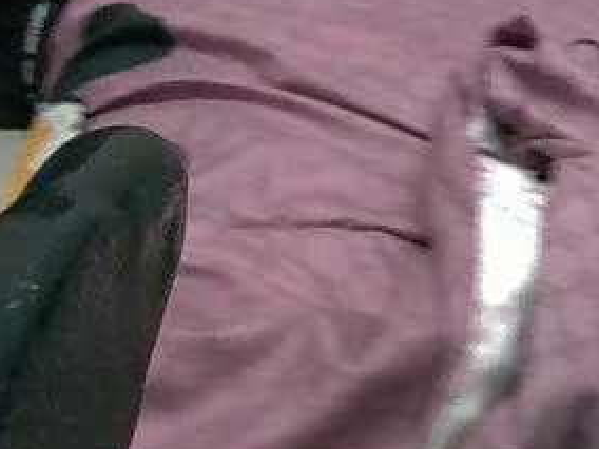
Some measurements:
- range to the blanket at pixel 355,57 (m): 0.489
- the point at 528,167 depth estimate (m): 0.328
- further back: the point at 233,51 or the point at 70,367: point at 233,51
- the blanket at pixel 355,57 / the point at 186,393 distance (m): 0.276
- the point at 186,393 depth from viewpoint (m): 0.264
